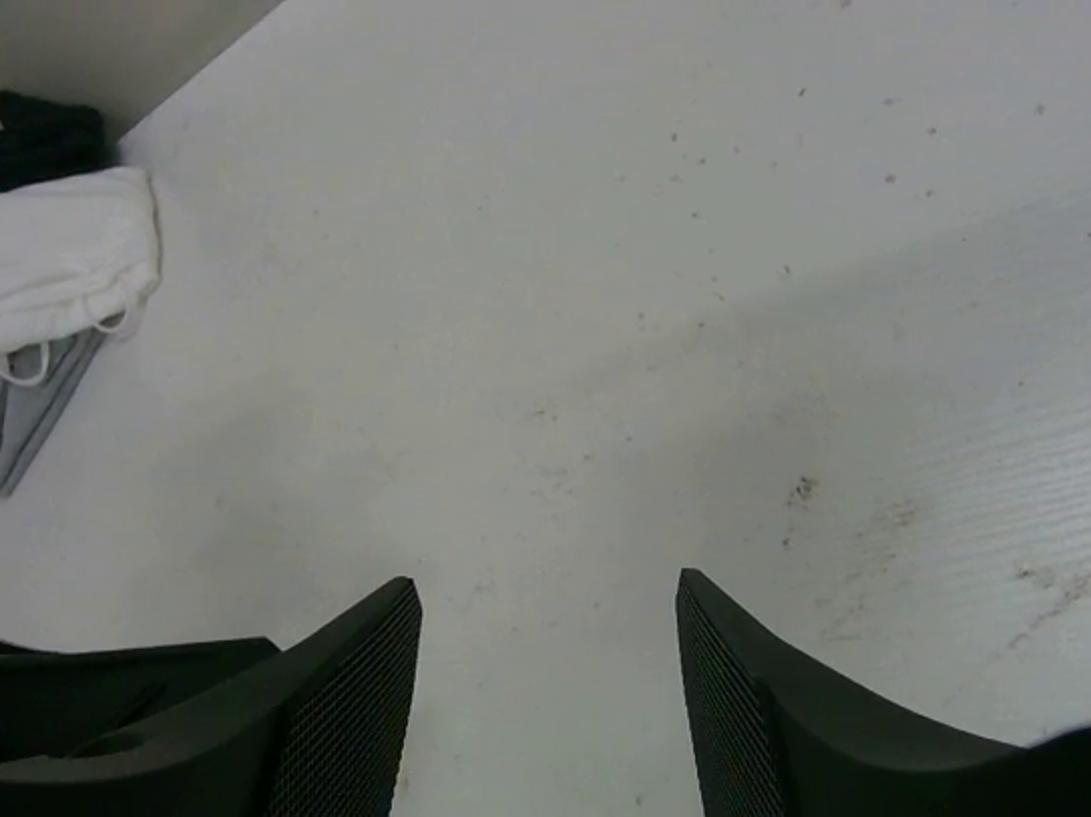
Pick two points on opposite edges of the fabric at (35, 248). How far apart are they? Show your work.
Real size ≈ 11.2 cm
Opposite edges: (22, 190), (57, 338)
Size in pixels = √((57 - 22)² + (338 - 190)²) = 152 px
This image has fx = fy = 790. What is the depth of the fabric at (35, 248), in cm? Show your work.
Distance from the camera = focal length · real size / size in pixels = 790 · 11.2 / 152 = 58.2 cm
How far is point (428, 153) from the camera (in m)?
0.409
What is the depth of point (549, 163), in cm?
35.6
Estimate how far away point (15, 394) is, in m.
0.584
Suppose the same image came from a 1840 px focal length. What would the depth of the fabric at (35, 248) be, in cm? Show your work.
Distance from the camera = focal length · real size / size in pixels = 1840 · 11.2 / 152 = 135.6 cm
